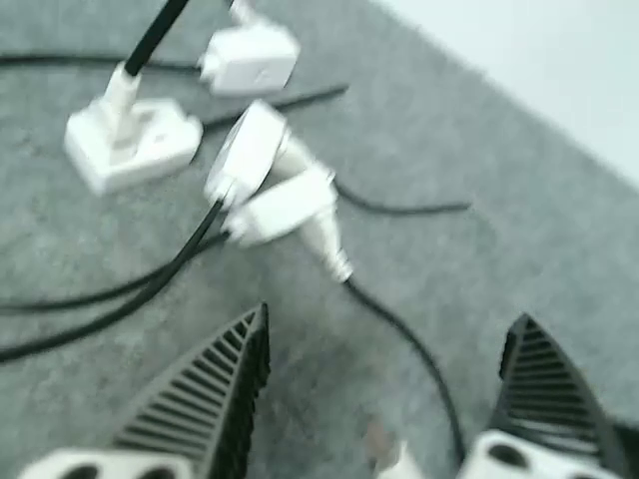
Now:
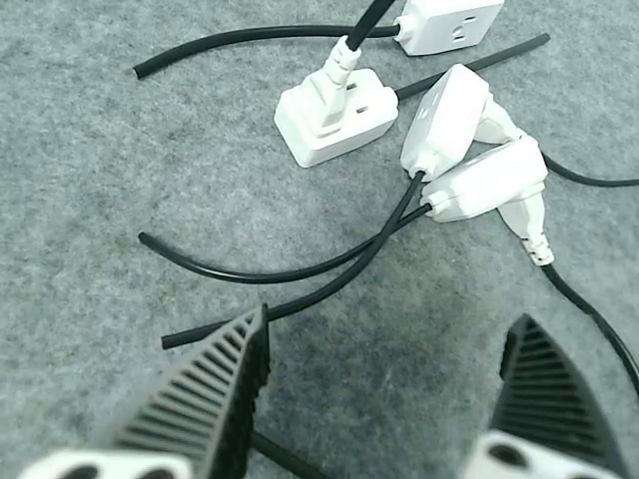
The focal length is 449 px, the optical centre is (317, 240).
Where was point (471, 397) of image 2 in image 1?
[276, 411]
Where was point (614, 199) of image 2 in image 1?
[404, 223]
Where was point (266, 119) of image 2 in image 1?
[56, 143]
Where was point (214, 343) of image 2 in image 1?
on the gripper
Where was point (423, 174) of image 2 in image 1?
[222, 201]
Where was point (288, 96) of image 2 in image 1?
[75, 120]
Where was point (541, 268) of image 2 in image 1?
[343, 284]
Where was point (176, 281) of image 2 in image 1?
out of view
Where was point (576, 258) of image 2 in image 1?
[374, 275]
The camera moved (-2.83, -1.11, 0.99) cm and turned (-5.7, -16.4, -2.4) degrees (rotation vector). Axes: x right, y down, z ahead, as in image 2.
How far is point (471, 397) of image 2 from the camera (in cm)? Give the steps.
Same point in image 1: (276, 411)
Lens distortion: small
With the camera's turn undone = (276, 411) rotated by (5.7, 16.4, 2.4) degrees = (399, 364)
Shift in x = 399 - 471 = -72 px
Pixels from centre = 399 - 317 = 82 px
Depth = (focal length * move right - pixels from centre * move ahead) / shift = (449 * (-2.83) - 82 * 0.99) / (-72) = (-1270.67 - 81.18) / (-72) = -1351.85 / (-72) = 18.8 cm
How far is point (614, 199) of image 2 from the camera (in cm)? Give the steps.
Same point in image 1: (404, 223)
Lens distortion: small
With the camera's turn undone = (404, 223) rotated by (5.7, 16.4, 2.4) degrees = (553, 180)
Shift in x = 553 - 614 = -61 px
Pixels from centre = 553 - 317 = 236 px
Depth = (focal length * move right - pixels from centre * move ahead) / shift = (449 * (-2.83) - 236 * 0.99) / (-61) = (-1270.67 - 233.64) / (-61) = -1504.31 / (-61) = 24.7 cm
